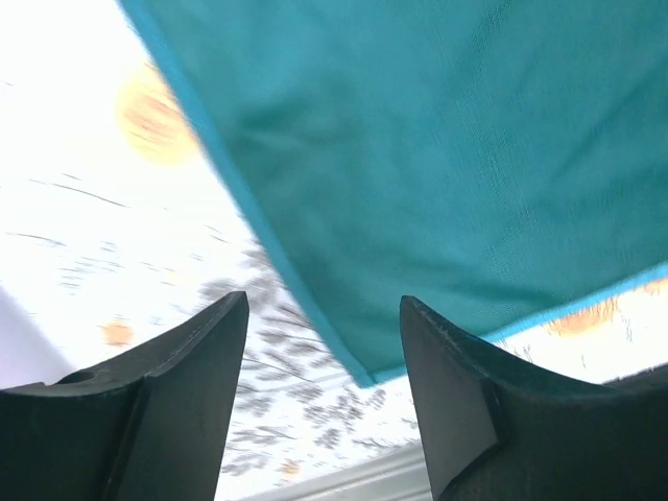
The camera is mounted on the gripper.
<question>How far apart, point to point, are the surface at x=29, y=132 and the surface at x=454, y=97, in cm? A rough figure will do. Number only.</question>
<answer>18</answer>
<question>Based on this photo, what's the distance between the surface at x=410, y=216 and the surface at x=650, y=141, in cm? A rough figure will do. Number only.</question>
<answer>11</answer>
<question>The surface at x=590, y=283 is how far from the camera, in cm? A rough figure will do. Number only.</question>
<answer>20</answer>
<question>Depth ordering question: the surface at x=29, y=132 in front of the surface at x=235, y=310 relative to the camera? Write 1 for yes and 0 for no.</question>
<answer>0</answer>
<question>Estimate, in the real 3D scene, the distance from the surface at x=446, y=162 to the surface at x=590, y=283. Report lengths in cm. A rough figure will do. Number only.</question>
<answer>10</answer>
